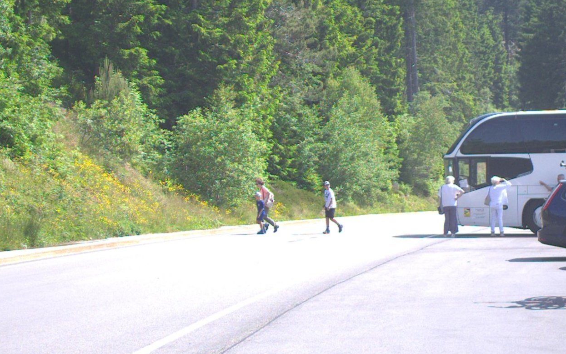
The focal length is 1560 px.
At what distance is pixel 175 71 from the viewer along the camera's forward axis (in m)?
69.7

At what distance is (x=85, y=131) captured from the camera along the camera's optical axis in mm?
53545

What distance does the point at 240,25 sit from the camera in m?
70.1

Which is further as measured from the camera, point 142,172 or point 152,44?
point 152,44

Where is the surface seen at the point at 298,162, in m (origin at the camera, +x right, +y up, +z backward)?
(0.80, 0.73, -79.02)

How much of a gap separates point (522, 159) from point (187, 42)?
3075 centimetres

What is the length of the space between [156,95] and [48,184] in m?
21.8

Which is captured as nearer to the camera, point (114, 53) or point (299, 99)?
point (114, 53)

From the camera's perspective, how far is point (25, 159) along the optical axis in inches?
1782

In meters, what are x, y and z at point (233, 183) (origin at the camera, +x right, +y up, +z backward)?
(-1.97, -0.26, -62.15)

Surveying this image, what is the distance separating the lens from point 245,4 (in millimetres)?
72149

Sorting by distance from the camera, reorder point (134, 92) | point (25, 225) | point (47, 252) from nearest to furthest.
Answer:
point (47, 252) < point (25, 225) < point (134, 92)

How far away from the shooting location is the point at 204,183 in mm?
63634

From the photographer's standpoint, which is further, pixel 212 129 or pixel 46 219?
pixel 212 129

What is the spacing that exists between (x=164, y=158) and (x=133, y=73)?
6.38 metres

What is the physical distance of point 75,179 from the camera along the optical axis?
48.3 metres

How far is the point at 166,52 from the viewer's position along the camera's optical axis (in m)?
74.6

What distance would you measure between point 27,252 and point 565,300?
16.6m

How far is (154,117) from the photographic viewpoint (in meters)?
60.1

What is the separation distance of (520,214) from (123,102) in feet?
69.1

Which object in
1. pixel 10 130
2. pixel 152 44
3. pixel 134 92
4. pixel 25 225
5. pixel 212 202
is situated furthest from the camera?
pixel 152 44

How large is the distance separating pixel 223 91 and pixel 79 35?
9.70 meters

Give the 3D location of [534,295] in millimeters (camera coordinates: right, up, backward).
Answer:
(3075, -1435, -19005)
